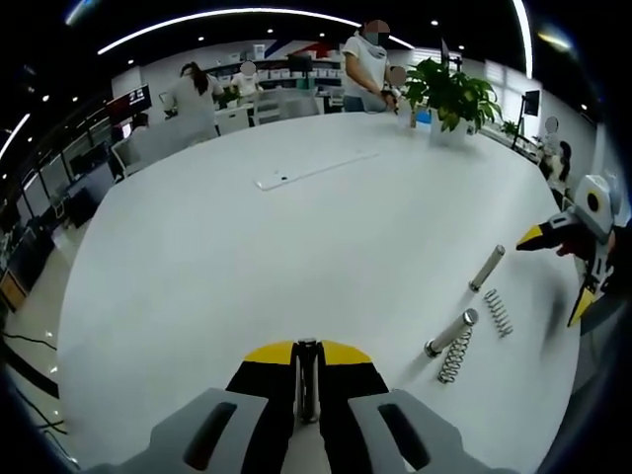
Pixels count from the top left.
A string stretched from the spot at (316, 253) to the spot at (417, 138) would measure 65.9 centimetres.
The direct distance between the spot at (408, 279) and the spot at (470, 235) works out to 14.4 centimetres.
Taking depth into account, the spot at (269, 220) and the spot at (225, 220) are 6.6 centimetres apart.
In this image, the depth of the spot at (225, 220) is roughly 27.8 centimetres.
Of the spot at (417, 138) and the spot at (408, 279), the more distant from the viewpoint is the spot at (417, 138).
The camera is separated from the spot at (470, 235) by 23.3 centimetres.
